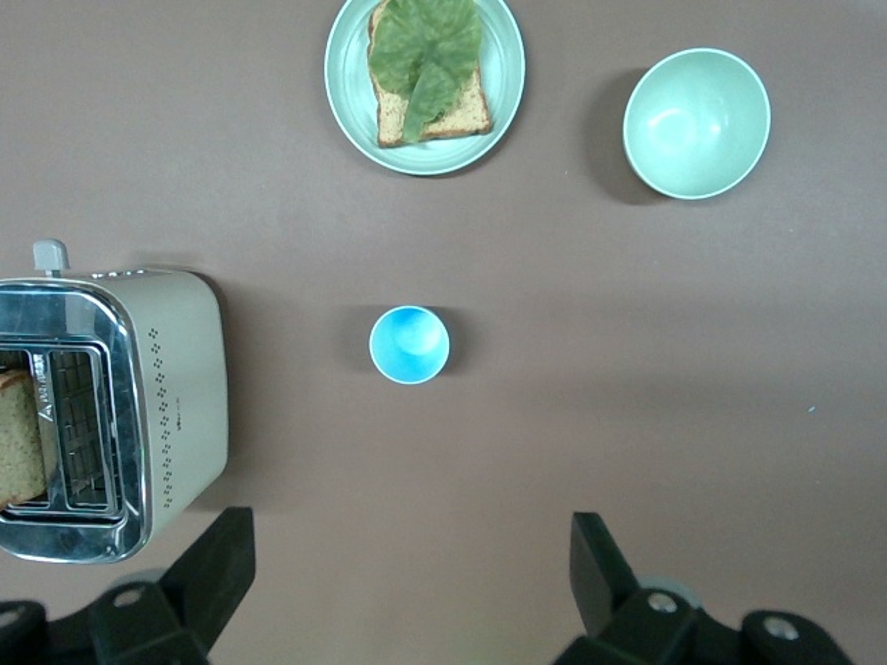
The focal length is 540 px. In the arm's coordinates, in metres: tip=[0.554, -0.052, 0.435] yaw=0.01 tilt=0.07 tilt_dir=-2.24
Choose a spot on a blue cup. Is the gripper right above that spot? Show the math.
Blue cup: at (408, 338)
Where the gripper would land: (455, 338)
Gap right in the picture: about -0.052 m
Gap up in the picture: about 0.003 m
Picture right, in the arm's axes = (cos(yaw), sin(yaw)) = (cos(0.01), sin(0.01)) = (1.000, 0.010)
Picture up, in the arm's axes = (-sin(yaw), cos(yaw)) = (-0.010, 1.000)
Move = gap right * picture right + gap up * picture up = -0.052 * (1.000, 0.010) + 0.003 * (-0.010, 1.000) = (-0.052, 0.002) m
Target = tip + move = (0.554, -0.052) + (-0.052, 0.002) = (0.502, -0.050) m
Length of the move = sqrt((-0.052)^2 + 0.002^2) = 0.052 m
Lined up (within 0.02 m)? 0.052 >= 0.02, so no
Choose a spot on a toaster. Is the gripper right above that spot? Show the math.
Toaster: at (121, 352)
Where the gripper would land: (455, 338)
Gap right in the picture: about -0.263 m
Gap up in the picture: about 0.019 m (as if seen from straight overhead; perspective puts the point's pixel below the landing spot)
Picture right, in the arm's axes = (cos(yaw), sin(yaw)) = (cos(0.01), sin(0.01)) = (1.000, 0.010)
Picture up, in the arm's axes = (-sin(yaw), cos(yaw)) = (-0.010, 1.000)
Move = gap right * picture right + gap up * picture up = -0.263 * (1.000, 0.010) + 0.019 * (-0.010, 1.000) = (-0.263, 0.016) m
Target = tip + move = (0.554, -0.052) + (-0.263, 0.016) = (0.291, -0.036) m
Length of the move = sqrt((-0.263)^2 + 0.016^2) = 0.263 m
Lined up (within 0.02 m)? 0.263 >= 0.02, so no
